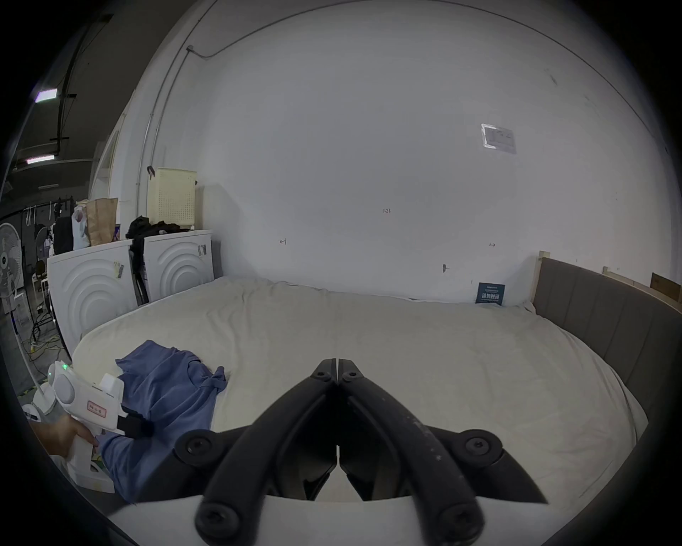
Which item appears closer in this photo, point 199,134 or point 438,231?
point 438,231

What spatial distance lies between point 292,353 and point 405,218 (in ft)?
2.827

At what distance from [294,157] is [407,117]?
0.736m

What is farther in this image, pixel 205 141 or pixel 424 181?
pixel 205 141

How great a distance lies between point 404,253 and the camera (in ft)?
3.471

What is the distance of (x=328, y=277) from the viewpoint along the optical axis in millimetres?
1214

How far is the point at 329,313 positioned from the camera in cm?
82.7

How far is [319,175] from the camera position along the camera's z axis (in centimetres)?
110.8

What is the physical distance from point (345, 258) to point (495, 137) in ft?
3.846

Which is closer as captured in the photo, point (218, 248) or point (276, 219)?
point (276, 219)

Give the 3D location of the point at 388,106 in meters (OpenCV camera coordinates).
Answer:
(0.274, -0.979, 0.896)

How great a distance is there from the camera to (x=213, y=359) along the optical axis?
45.4 cm

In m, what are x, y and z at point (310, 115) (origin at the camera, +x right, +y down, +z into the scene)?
(-0.201, -1.018, 1.033)

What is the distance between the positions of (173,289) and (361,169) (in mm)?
1380

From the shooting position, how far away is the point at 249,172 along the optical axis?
1.241 meters

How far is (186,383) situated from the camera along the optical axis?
0.346 metres

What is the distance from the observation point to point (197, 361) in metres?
0.408

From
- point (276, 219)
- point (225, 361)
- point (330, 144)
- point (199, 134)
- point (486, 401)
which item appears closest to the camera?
point (486, 401)

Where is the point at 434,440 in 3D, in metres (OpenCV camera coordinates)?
(0.029, 0.052, 0.044)

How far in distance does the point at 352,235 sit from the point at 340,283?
0.295m

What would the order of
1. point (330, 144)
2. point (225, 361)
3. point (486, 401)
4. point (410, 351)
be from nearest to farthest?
point (486, 401) < point (225, 361) < point (410, 351) < point (330, 144)

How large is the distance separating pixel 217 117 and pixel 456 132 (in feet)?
6.322

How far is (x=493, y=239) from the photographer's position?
0.893 meters
